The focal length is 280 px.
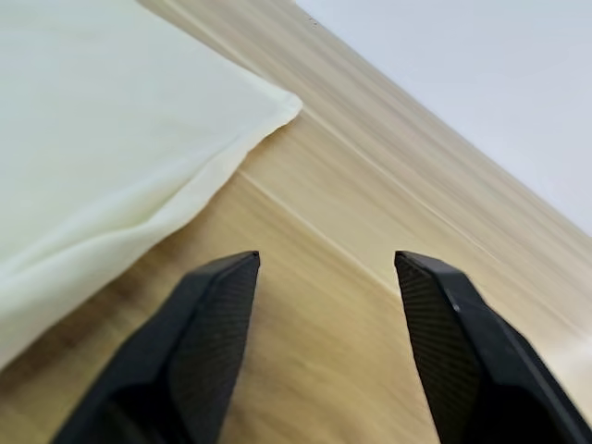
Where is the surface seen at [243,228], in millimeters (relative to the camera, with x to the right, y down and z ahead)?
(-26, -5, 127)

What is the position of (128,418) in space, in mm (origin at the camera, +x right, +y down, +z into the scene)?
(-34, 35, 54)

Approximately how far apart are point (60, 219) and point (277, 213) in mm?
85

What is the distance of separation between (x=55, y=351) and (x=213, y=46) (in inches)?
8.73

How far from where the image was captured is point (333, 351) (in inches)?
4.25

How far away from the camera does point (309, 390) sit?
9.6cm

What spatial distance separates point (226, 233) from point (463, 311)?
0.092 meters

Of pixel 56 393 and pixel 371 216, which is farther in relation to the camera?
pixel 371 216

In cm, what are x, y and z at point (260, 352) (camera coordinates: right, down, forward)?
(-1.4, 4.0, 9.8)

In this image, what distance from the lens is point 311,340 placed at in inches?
4.22

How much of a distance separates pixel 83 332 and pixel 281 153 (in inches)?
5.28

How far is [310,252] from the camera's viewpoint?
5.34 inches

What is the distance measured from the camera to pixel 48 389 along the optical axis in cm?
7.6

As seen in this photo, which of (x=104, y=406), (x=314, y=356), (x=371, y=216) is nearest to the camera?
(x=104, y=406)

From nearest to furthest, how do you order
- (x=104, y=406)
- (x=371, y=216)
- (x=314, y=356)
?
(x=104, y=406) < (x=314, y=356) < (x=371, y=216)

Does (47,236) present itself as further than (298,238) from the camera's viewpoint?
No

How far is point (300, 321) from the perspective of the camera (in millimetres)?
110

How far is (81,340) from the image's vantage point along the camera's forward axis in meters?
0.083

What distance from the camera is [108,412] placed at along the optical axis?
50 mm

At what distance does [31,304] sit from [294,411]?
0.276 feet

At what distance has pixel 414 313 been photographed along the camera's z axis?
0.275 ft

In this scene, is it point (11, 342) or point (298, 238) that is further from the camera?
point (298, 238)

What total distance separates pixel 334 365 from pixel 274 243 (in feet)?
0.187
